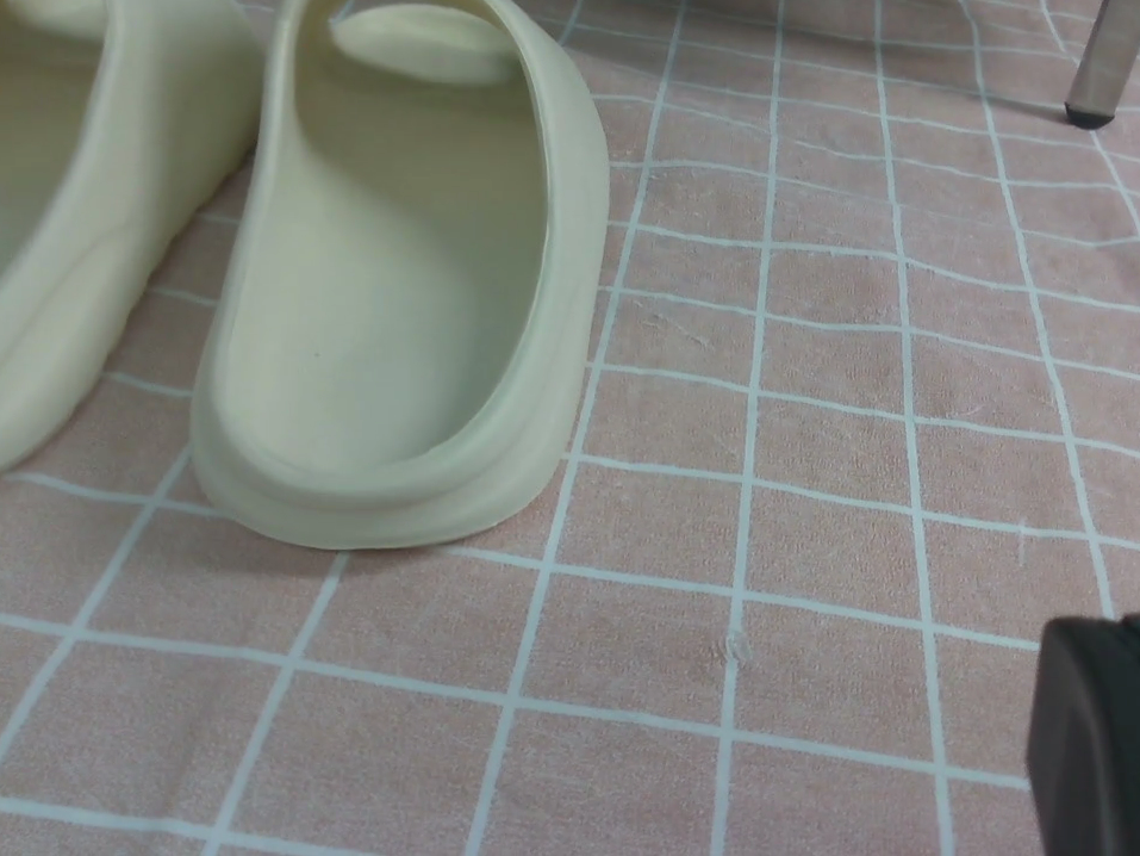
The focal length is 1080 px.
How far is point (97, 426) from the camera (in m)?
0.29
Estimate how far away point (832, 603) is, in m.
0.28
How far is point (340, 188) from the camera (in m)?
0.34
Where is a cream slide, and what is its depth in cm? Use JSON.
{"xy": [387, 391], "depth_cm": 29.0}
